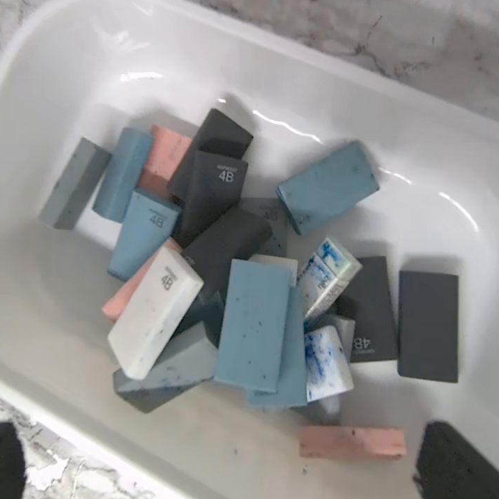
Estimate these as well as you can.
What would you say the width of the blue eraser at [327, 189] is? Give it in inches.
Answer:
1 inch.
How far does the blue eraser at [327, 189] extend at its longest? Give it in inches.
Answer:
2 inches.
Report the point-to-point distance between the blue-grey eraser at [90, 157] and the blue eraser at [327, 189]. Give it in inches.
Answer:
5 inches.
